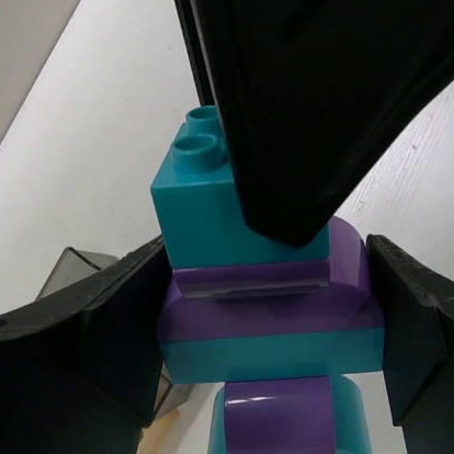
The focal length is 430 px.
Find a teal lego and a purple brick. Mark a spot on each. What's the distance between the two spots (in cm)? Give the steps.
Teal lego: at (205, 231), depth ≈ 9.0 cm
Purple brick: at (283, 416), depth ≈ 11.6 cm
Offset across the image ≈ 5.5 cm
Depth offset = 11.6 - 9.0 = 2.6 cm
Distance = √(offset across the image² + depth offset²) = √(5.5² + 2.6²) = 6.1 cm
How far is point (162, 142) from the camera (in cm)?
46.1
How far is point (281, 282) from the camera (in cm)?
9.7
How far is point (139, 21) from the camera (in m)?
0.502
